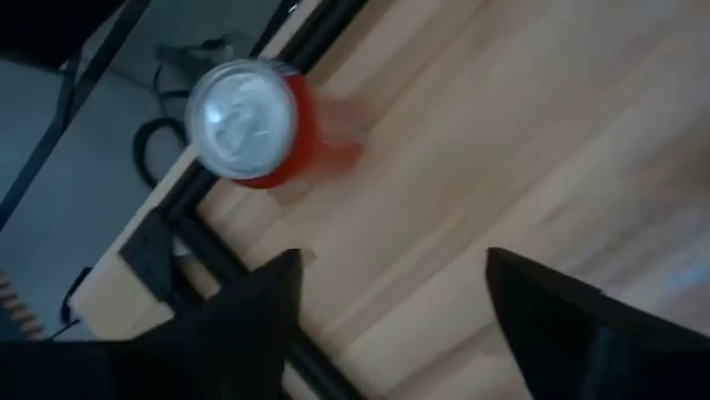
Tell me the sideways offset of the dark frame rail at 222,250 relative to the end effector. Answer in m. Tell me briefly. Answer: From here, 0.126 m to the left.
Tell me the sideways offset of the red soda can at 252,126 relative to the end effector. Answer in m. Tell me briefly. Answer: From here, 0.059 m to the left.
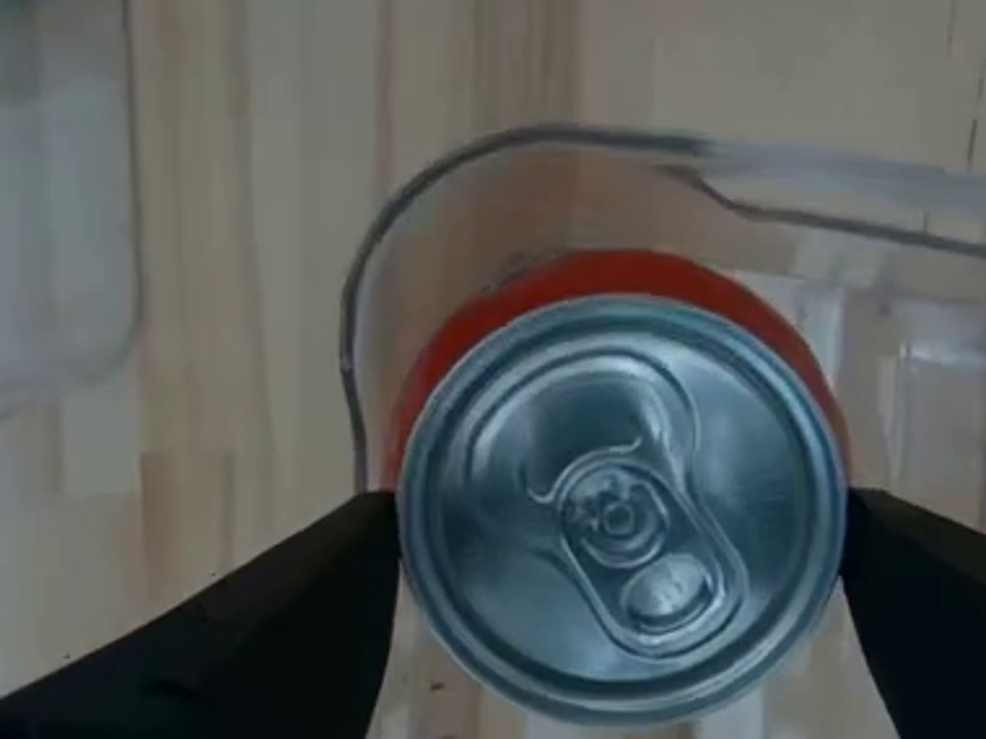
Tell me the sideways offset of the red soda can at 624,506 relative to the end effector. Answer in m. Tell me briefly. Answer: From here, 0.001 m to the right.
